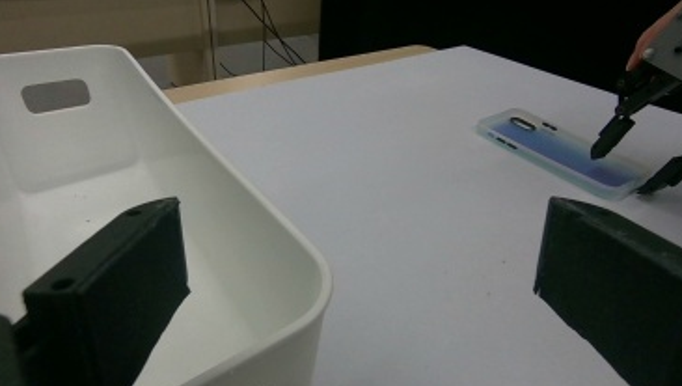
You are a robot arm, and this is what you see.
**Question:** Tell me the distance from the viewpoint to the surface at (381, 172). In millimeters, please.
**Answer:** 352

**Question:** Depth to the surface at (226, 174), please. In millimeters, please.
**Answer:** 168

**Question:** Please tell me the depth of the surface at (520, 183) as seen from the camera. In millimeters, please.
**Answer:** 359

